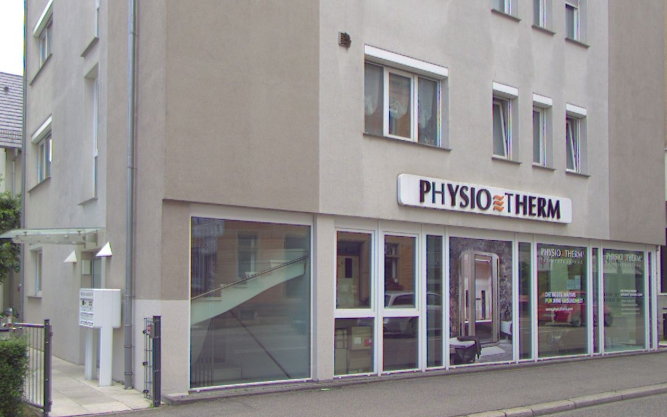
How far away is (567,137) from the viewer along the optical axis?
47.3 feet

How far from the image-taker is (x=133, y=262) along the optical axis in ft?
27.2

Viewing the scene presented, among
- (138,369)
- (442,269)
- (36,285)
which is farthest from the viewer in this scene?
(36,285)

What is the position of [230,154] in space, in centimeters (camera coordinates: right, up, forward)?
(-146, 73, 833)

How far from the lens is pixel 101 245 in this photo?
924 centimetres

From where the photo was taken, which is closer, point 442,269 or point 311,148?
point 311,148

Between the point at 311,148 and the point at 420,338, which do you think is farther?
the point at 420,338

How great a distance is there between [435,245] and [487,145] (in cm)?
221

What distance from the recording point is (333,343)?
9.56 m

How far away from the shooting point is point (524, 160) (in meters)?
12.7

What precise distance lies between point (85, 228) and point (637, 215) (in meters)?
12.9

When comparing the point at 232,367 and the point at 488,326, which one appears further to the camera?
the point at 488,326

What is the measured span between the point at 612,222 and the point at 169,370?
11399 mm

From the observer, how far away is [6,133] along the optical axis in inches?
868

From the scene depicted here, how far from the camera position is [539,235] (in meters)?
13.2

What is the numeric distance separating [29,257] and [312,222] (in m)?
9.35

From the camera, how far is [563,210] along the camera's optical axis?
13.3 m

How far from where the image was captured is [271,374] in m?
8.64

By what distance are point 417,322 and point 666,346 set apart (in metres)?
7.66

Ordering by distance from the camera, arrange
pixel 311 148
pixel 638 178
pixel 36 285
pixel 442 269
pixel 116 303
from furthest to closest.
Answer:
pixel 638 178, pixel 36 285, pixel 442 269, pixel 311 148, pixel 116 303

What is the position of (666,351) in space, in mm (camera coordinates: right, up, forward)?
(7091, -3006, 13639)

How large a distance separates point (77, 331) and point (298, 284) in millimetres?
4526

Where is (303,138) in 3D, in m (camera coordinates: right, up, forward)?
(-0.48, 1.02, 9.24)
